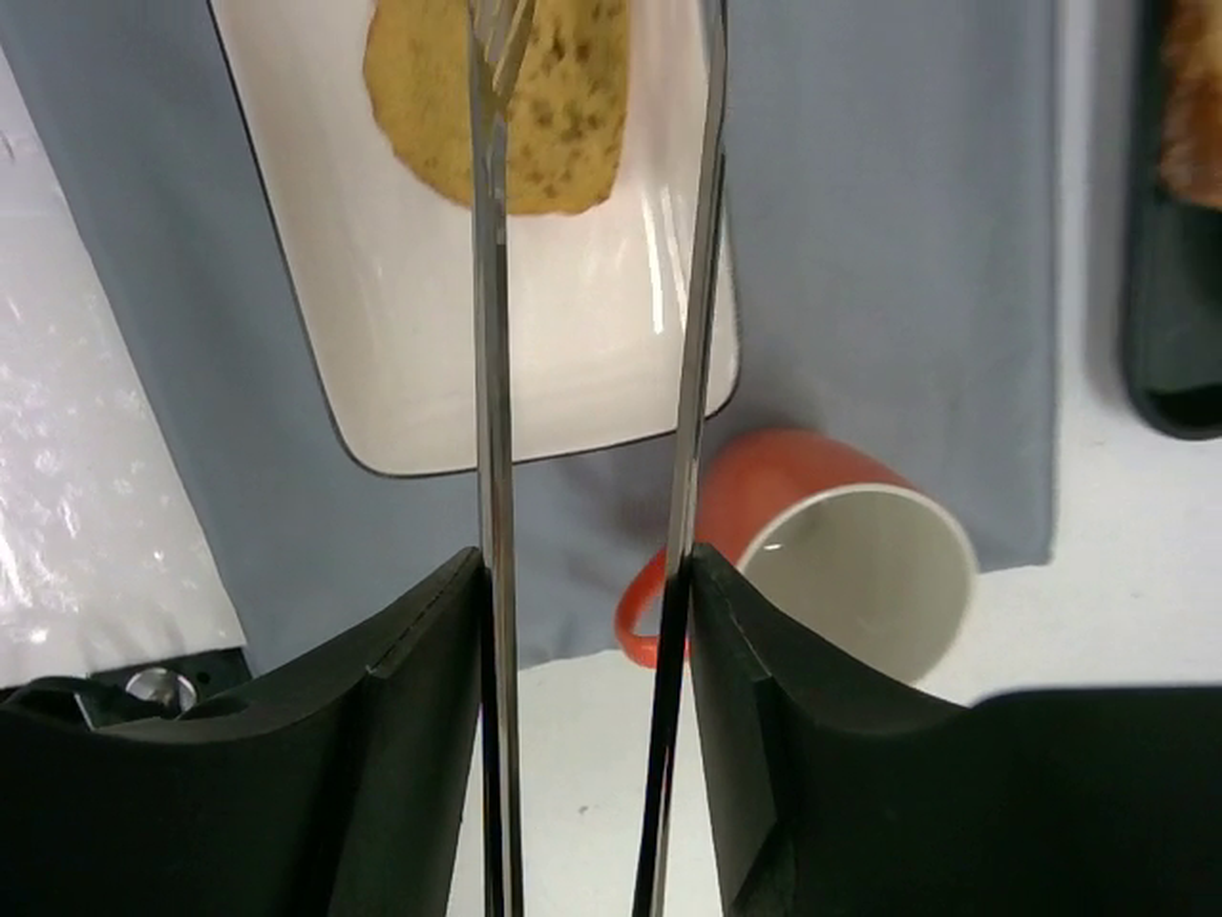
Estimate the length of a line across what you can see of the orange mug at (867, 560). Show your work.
True span ≈ 11.0 cm
Endpoints: (715, 459), (961, 623)
Span in the image = √((961 − 715)² + (623 − 459)²) = 296 px
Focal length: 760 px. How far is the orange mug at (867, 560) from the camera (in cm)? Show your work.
Distance = focal length × true span ÷ span in the image = 760 × 11.0 ÷ 296 = 28.2 cm
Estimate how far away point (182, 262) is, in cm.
28.0
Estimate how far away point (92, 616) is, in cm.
32.5
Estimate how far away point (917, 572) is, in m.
0.255
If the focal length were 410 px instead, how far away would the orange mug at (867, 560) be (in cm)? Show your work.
Distance = focal length × true span ÷ span in the image = 410 × 11.0 ÷ 296 = 15.2 cm
